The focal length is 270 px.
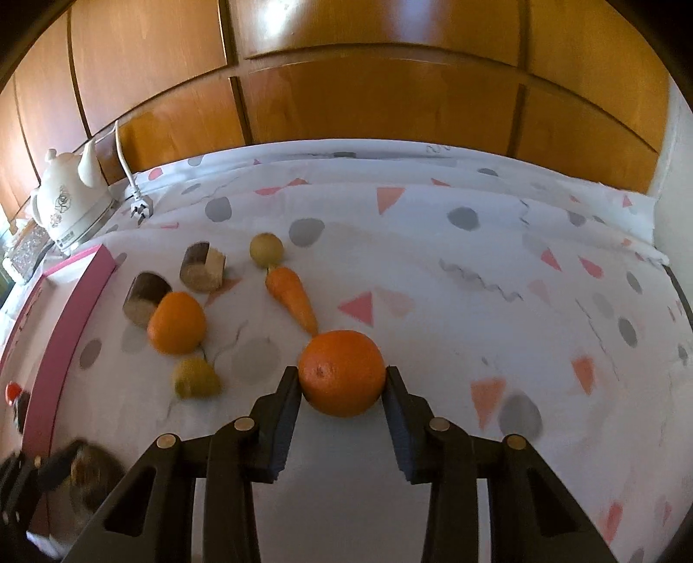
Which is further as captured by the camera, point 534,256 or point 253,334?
point 534,256

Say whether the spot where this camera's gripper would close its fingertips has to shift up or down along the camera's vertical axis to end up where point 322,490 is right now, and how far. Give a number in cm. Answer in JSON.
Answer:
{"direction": "down", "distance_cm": 4.9}

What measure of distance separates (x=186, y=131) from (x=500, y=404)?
50.0cm

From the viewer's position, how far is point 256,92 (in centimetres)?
26.8

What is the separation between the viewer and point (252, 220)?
22.7 centimetres

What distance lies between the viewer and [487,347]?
14.0cm

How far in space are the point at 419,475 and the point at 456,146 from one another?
1.250ft

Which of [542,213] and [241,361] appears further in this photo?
[542,213]

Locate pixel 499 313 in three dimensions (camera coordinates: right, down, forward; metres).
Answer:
(0.105, 0.008, 0.154)

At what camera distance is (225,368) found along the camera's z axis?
0.142 metres

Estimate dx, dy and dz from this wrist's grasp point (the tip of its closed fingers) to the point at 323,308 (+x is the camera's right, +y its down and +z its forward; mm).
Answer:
(-12, -33, 38)

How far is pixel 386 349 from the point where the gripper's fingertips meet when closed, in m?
0.031

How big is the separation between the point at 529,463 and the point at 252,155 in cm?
40.7

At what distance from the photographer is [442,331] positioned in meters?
0.150

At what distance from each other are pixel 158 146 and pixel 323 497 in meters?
0.519

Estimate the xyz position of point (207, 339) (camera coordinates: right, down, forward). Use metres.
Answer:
(-0.086, 0.024, 0.156)

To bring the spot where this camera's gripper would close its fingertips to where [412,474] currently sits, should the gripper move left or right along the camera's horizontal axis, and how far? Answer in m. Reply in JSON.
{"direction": "right", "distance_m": 0.020}

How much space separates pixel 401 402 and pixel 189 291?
0.172 m

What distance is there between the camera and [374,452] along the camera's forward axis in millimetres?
110

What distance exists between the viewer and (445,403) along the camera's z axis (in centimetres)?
12.2

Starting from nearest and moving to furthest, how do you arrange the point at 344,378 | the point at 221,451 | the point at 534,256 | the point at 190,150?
the point at 221,451 < the point at 344,378 < the point at 534,256 < the point at 190,150

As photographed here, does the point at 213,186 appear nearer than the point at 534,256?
No

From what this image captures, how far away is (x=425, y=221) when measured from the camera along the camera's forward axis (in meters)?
0.214

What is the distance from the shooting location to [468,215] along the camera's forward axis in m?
0.209

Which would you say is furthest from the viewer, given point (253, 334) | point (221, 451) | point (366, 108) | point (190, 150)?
point (190, 150)

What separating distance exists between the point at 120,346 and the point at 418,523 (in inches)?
8.70

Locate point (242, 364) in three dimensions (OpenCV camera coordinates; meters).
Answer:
(-0.057, 0.036, 0.144)
